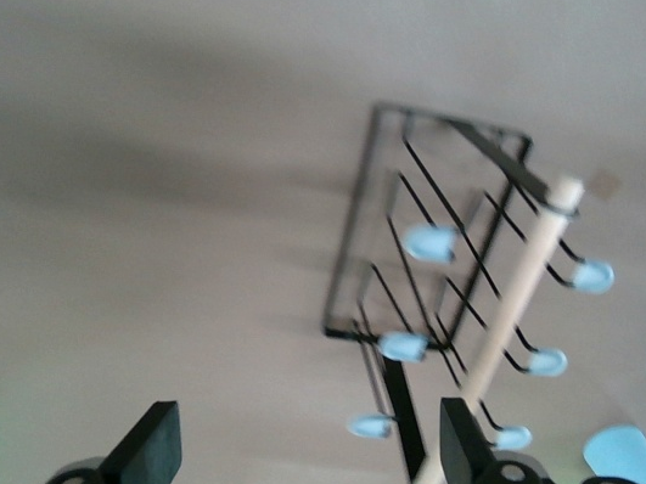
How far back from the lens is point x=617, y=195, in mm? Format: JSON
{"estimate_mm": 415}

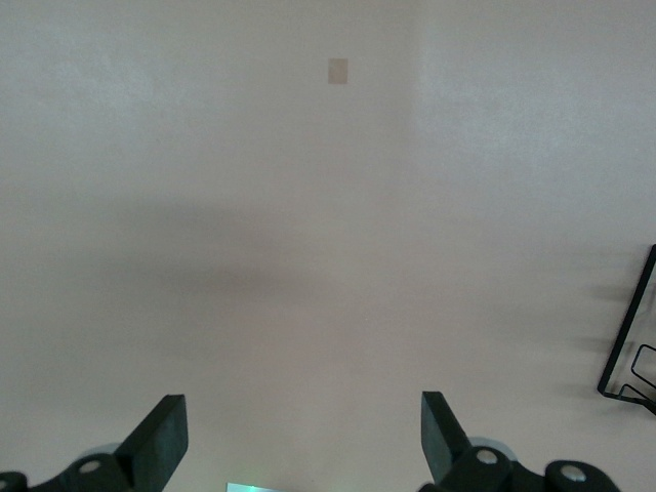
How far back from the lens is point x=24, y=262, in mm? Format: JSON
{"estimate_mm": 575}

